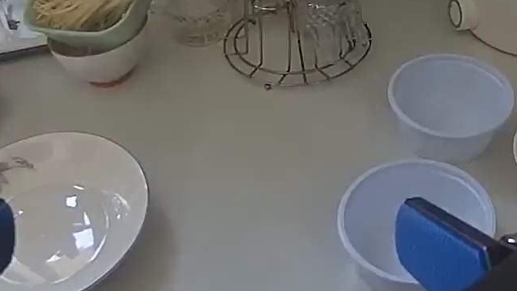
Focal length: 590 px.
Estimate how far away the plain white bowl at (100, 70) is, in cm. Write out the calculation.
Real size ≈ 9.0 cm
Edges: (62, 65), (141, 51)
Size in pixels = √((141 - 62)² + (65 - 51)²) = 80 px
Depth = focal length · real size / size in pixels = 590 · 9.0 / 80 = 66.4 cm
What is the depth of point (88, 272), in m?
0.44
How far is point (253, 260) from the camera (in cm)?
45.3
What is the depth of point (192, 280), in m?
0.45
